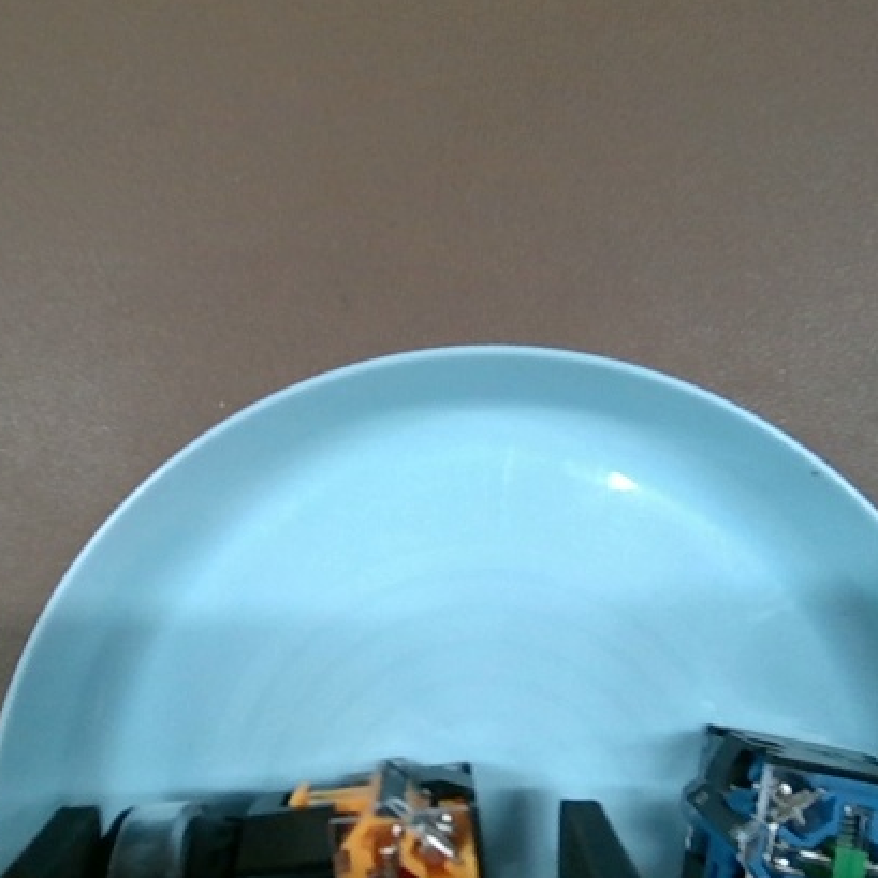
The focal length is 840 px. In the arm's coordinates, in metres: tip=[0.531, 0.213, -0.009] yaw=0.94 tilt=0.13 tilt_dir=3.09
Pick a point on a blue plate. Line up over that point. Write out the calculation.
Blue plate: at (509, 546)
Spot straight below the gripper: (334, 825)
Offset right in the picture: about 0.035 m
Offset up in the picture: about 0.055 m
Picture right, in the arm's axes = (cos(yaw), sin(yaw)) = (cos(0.94), sin(0.94)) = (0.590, 0.808)
Picture up, in the arm's axes = (-sin(yaw), cos(yaw)) = (-0.808, 0.590)
Move = offset right * picture right + offset up * picture up = 0.035 * (0.590, 0.808) + 0.055 * (-0.808, 0.590) = (-0.024, 0.061) m
New position = tip + move = (0.531, 0.213) + (-0.024, 0.061) = (0.507, 0.274) m
Distance to move = sqrt((-0.024)^2 + 0.061^2) = 0.066 m
Lined up already (within 0.02 m)? 0.066 >= 0.02, so no
